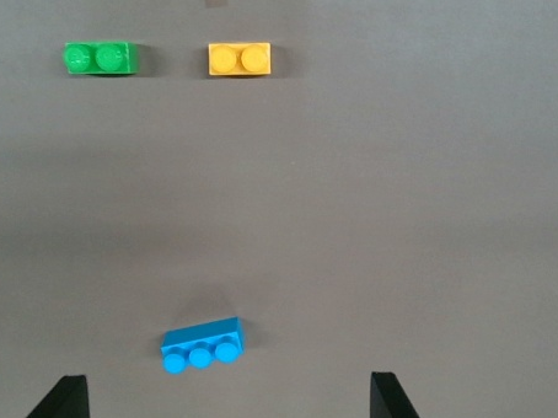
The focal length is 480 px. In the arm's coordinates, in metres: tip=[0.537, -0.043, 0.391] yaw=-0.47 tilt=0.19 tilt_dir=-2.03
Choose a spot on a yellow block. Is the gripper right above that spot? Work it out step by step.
Yellow block: at (229, 58)
Where the gripper would land: (251, 160)
Gap right in the image: about -0.019 m
Gap up in the image: about 0.113 m
Image right, in the arm's axes = (cos(yaw), sin(yaw)) = (cos(-0.47), sin(-0.47)) = (0.892, -0.453)
Image up, in the arm's axes = (-sin(yaw), cos(yaw)) = (0.453, 0.892)
Move = gap right * image right + gap up * image up = -0.019 * (0.892, -0.453) + 0.113 * (0.453, 0.892) = (0.034, 0.109) m
New position = tip + move = (0.537, -0.043) + (0.034, 0.109) = (0.571, 0.066) m
Distance to move = sqrt(0.034^2 + 0.109^2) = 0.114 m
Lined up (within 0.02 m)? 0.114 >= 0.02, so no
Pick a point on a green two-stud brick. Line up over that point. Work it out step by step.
Green two-stud brick: at (84, 55)
Where the gripper would land: (251, 160)
Gap right in the image: about -0.160 m
Gap up in the image: about 0.118 m
Image right, in the arm's axes = (cos(yaw), sin(yaw)) = (cos(-0.47), sin(-0.47)) = (0.892, -0.453)
Image up, in the arm's axes = (-sin(yaw), cos(yaw)) = (0.453, 0.892)
Move = gap right * image right + gap up * image up = -0.160 * (0.892, -0.453) + 0.118 * (0.453, 0.892) = (-0.089, 0.178) m
New position = tip + move = (0.537, -0.043) + (-0.089, 0.178) = (0.448, 0.135) m
Distance to move = sqrt((-0.089)^2 + 0.178^2) = 0.199 m
Lined up before moving (within 0.02 m)? 0.199 >= 0.02, so no
